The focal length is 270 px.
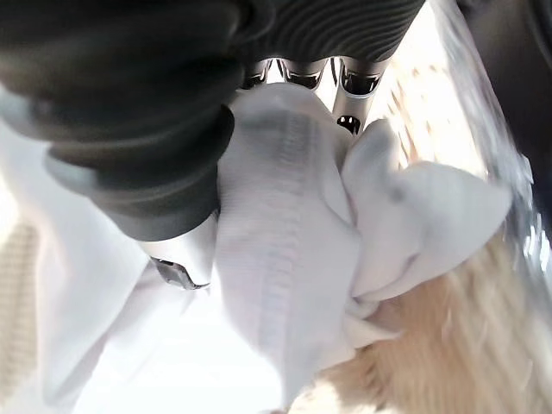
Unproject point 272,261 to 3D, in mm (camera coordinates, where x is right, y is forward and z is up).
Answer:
(3, 90, -14)

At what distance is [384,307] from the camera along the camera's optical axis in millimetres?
156

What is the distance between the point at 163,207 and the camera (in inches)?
3.07

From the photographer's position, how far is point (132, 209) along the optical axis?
7.8 cm

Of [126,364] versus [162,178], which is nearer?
[162,178]

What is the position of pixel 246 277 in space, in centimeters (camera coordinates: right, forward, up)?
(-0.6, 9.1, -1.9)

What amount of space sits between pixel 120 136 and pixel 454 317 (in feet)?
0.64

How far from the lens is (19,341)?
19.1cm

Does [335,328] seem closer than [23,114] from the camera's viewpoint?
No

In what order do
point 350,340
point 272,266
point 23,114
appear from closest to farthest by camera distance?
point 23,114 < point 272,266 < point 350,340

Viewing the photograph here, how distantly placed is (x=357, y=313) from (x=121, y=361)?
123mm

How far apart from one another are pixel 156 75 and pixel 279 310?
0.08 m

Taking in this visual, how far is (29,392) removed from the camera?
0.557ft

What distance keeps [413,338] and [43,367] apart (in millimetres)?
208

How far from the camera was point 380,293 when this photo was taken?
0.417ft

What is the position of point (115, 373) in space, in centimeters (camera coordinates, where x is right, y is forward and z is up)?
(-7.8, 14.3, -8.0)

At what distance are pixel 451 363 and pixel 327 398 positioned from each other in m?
0.07

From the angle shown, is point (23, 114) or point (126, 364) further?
point (126, 364)

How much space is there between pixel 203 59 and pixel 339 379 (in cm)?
18.7

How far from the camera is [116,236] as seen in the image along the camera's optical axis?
14.6 cm

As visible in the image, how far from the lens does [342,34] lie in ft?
0.25

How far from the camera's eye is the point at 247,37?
0.201 feet

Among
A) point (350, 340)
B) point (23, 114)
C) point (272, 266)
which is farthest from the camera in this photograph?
point (350, 340)
